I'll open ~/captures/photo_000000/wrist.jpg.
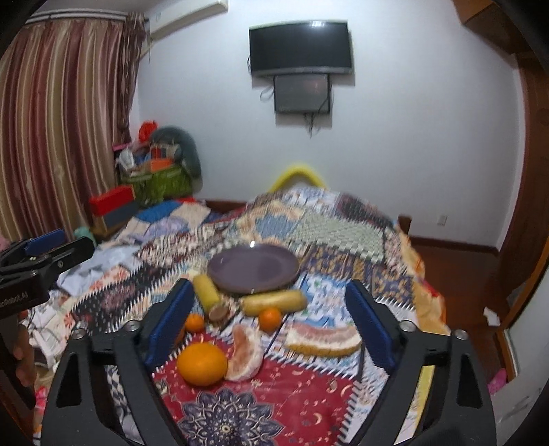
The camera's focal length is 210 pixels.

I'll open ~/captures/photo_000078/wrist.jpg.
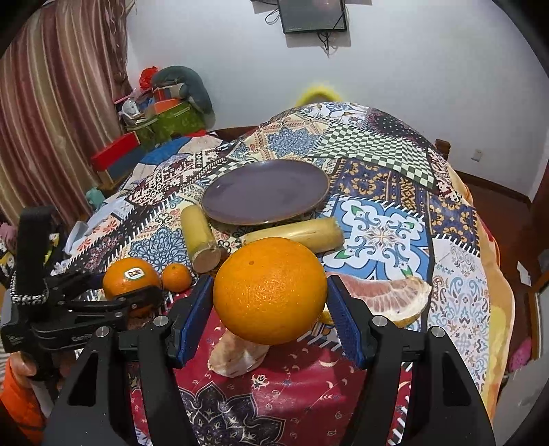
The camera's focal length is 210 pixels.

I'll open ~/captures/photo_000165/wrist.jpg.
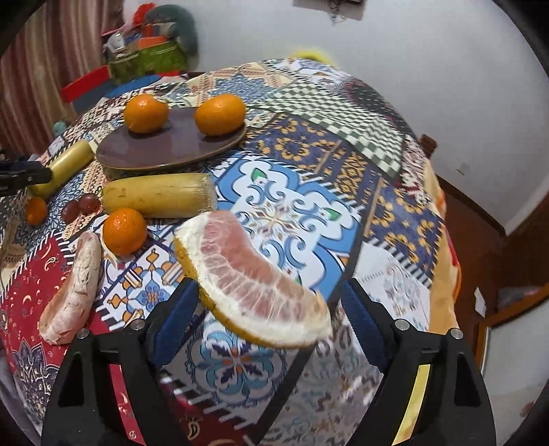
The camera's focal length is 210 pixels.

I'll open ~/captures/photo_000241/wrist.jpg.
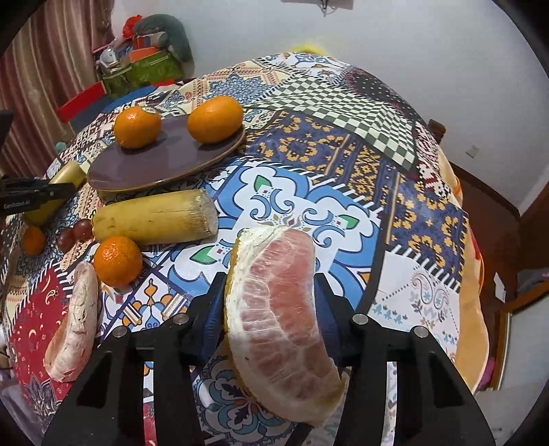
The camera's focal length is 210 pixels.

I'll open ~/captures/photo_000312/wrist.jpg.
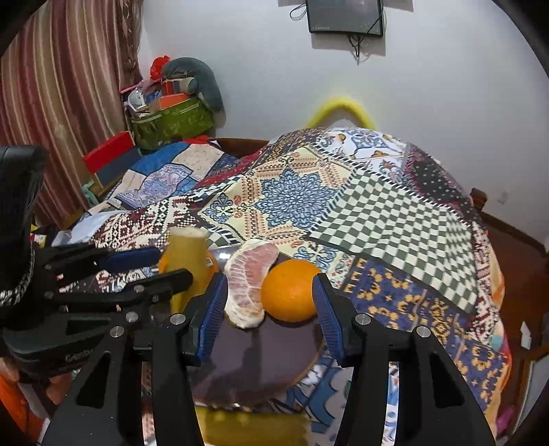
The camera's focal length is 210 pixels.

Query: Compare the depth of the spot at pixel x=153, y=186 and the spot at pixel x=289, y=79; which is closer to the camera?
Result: Going with the spot at pixel x=153, y=186.
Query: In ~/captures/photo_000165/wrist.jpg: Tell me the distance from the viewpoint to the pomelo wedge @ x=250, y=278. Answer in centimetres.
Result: 12.1 centimetres or so.
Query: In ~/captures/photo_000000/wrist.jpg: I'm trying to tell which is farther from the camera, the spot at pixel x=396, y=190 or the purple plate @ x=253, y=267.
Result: It's the spot at pixel x=396, y=190.
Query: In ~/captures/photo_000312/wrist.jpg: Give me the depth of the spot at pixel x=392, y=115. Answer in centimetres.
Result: That's 92.6 centimetres.
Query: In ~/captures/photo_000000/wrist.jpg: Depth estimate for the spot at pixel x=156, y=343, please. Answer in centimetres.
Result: Estimated at 6.3 centimetres.
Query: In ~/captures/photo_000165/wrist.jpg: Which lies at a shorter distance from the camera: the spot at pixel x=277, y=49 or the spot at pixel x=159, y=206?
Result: The spot at pixel x=159, y=206 is in front.
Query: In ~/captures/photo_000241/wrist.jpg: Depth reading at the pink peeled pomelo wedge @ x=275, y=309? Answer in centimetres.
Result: Maybe 9.4 centimetres.
